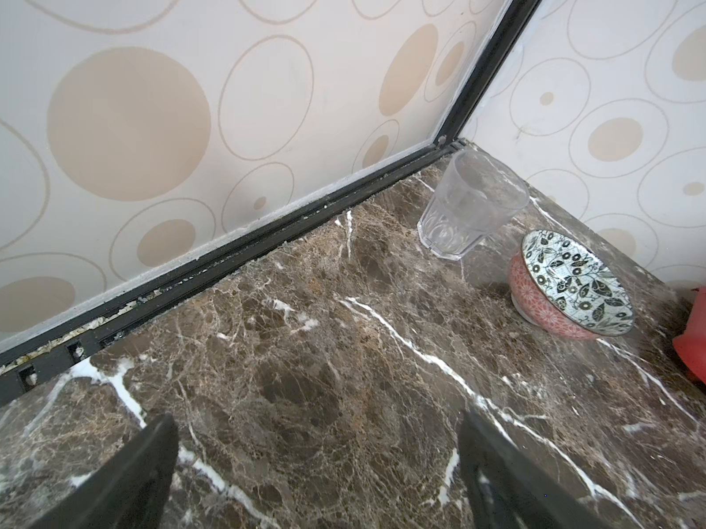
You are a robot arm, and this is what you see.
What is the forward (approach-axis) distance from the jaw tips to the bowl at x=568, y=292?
Approximately 224 millimetres.
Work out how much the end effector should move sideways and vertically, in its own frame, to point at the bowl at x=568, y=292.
Shift 288 millimetres to the right and 91 millimetres down.
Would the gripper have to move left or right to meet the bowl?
Right, no doubt.
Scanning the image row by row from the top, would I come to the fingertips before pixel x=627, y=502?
Yes.
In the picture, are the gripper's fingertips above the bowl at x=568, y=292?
No.
